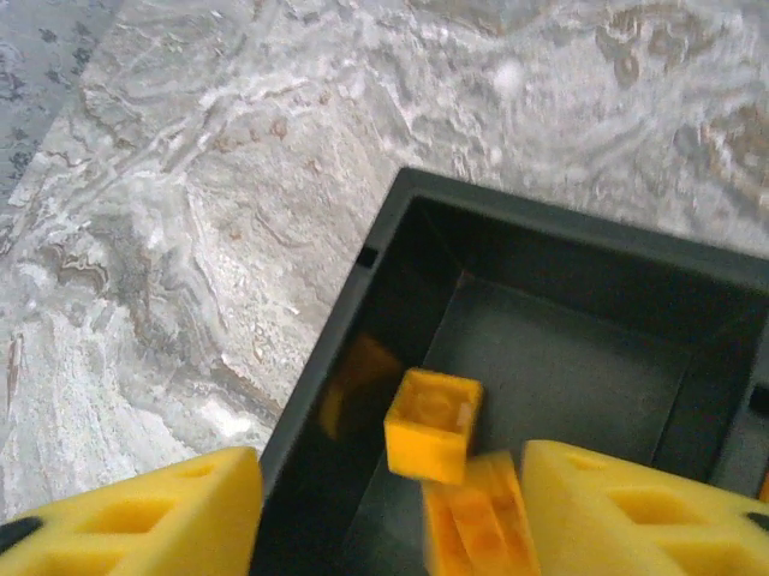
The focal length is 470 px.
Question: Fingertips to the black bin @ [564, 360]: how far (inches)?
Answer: 4.9 inches

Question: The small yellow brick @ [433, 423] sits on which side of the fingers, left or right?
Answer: right

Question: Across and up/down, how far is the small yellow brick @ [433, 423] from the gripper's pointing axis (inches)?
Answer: right 0.7 inches and down 2.1 inches

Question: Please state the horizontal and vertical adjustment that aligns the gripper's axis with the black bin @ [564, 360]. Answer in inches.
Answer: right 2.9 inches and down 1.5 inches

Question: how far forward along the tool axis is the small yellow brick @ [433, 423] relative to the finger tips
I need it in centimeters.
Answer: 7.4 centimeters

